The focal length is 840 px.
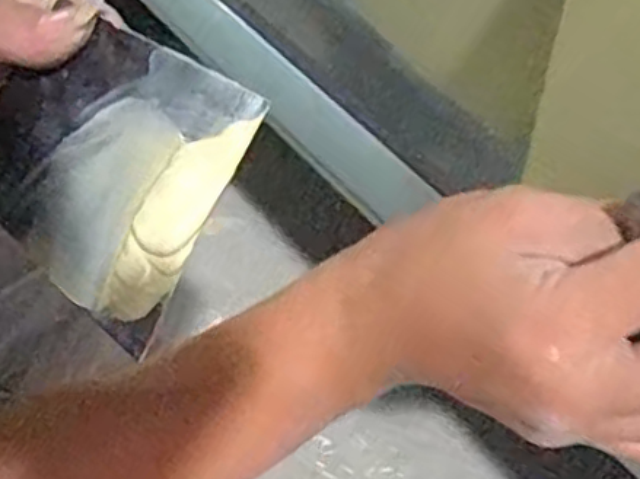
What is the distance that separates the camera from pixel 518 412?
0.27 metres

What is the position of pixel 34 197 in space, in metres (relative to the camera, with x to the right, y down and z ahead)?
(-0.092, -0.013, 0.262)

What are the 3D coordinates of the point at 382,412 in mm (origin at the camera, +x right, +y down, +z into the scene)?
(52, 153, 730)

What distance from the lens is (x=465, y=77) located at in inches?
15.89

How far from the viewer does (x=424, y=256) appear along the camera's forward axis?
0.28m

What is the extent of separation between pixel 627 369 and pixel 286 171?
0.61m

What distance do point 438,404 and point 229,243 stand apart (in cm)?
28.2

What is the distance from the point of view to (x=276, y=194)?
857 millimetres

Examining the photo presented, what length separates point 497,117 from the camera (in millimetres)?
394

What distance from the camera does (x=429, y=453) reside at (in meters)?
0.70

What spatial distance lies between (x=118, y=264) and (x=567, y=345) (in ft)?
0.42

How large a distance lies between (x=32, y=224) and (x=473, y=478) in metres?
0.52

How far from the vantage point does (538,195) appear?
0.28m

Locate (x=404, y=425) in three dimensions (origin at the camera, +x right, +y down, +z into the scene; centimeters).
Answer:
(7.0, 16.2, 72.1)

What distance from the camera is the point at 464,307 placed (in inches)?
10.53

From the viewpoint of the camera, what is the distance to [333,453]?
27.72 inches
